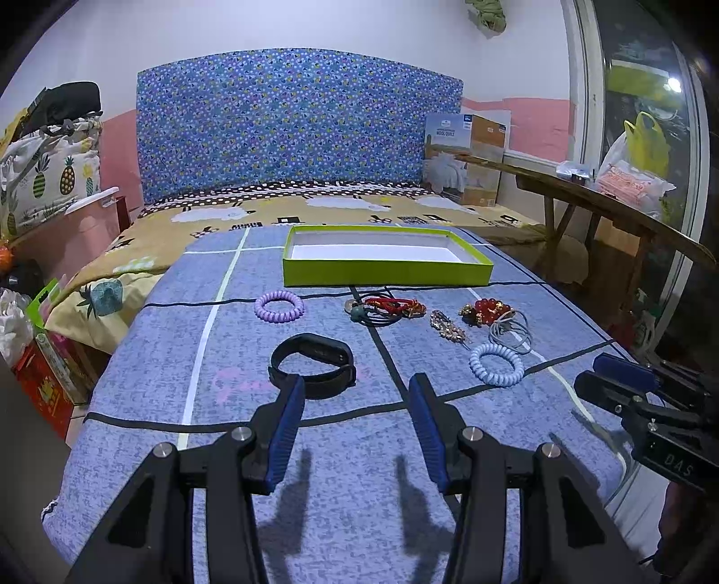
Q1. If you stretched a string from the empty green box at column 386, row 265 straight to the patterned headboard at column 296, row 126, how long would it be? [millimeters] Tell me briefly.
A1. Approximately 1336 millimeters.

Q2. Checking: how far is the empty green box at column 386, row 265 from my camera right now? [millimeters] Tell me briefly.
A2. Looks like 323 millimeters.

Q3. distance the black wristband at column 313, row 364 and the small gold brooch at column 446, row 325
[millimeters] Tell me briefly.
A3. Estimated: 141 millimeters.

